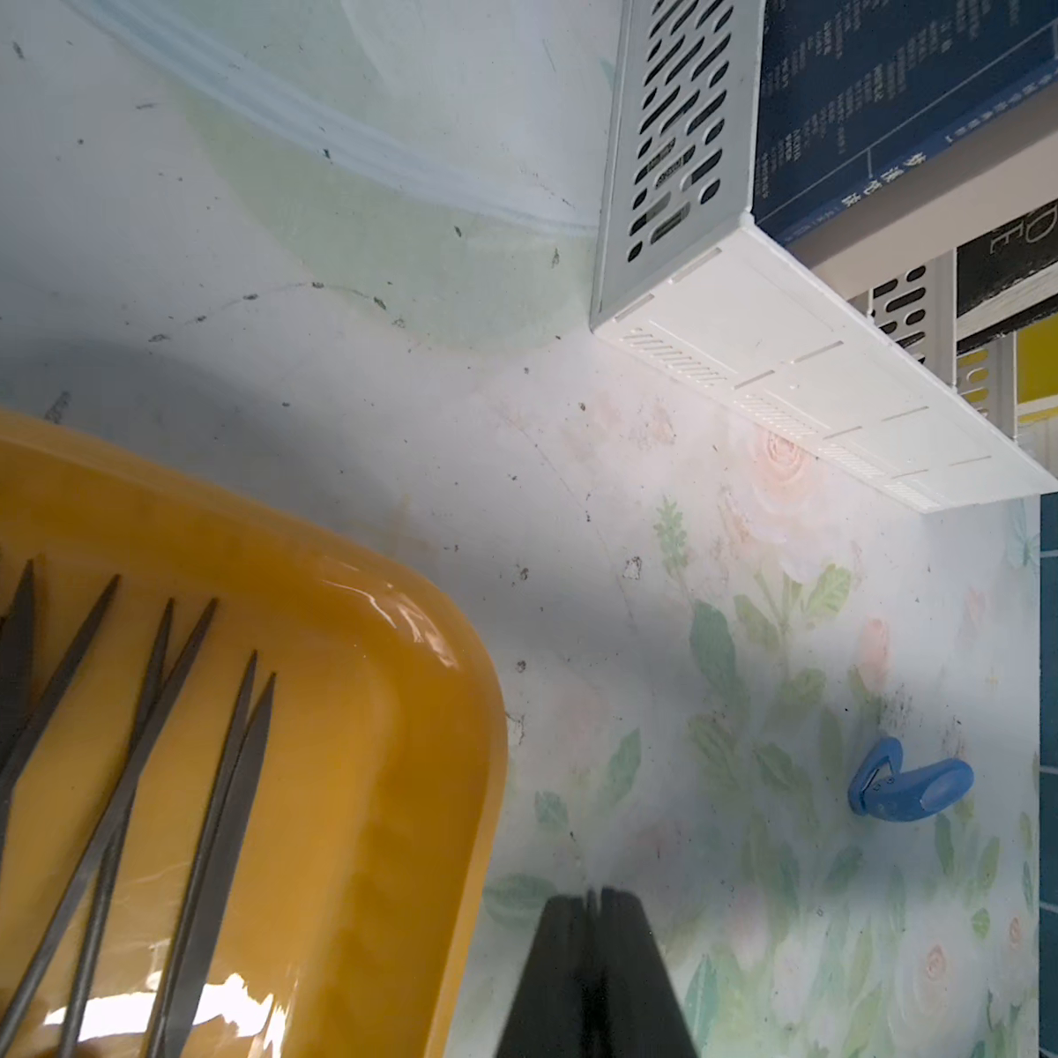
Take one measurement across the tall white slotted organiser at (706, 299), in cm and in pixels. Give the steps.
Real size: about 34.3 cm
Opposite edges: (616, 86), (937, 509)
Size in pixels = sqrt((937 - 616)^2 + (509 - 86)^2) = 531 px
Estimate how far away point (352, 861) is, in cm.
19.9
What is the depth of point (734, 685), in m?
0.325
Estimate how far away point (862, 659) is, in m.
0.404
